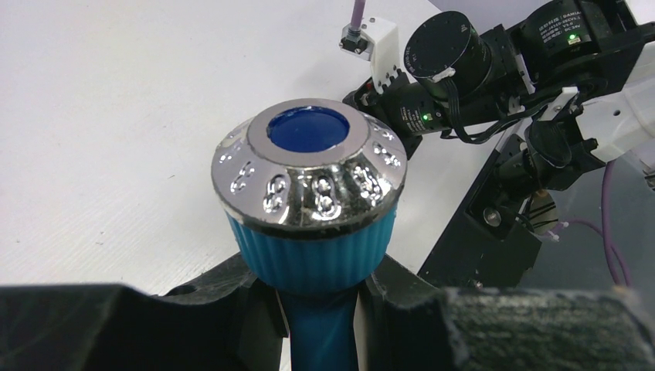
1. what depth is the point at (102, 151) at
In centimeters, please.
about 37.0 centimetres
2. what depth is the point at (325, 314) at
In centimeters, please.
about 9.4 centimetres
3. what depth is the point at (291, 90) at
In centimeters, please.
about 47.6 centimetres
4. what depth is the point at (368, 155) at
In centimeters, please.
about 7.4 centimetres
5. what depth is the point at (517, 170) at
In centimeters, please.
about 48.0 centimetres
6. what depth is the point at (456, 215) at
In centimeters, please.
about 47.7 centimetres
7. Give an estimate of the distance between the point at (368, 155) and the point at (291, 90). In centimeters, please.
about 42.8 centimetres
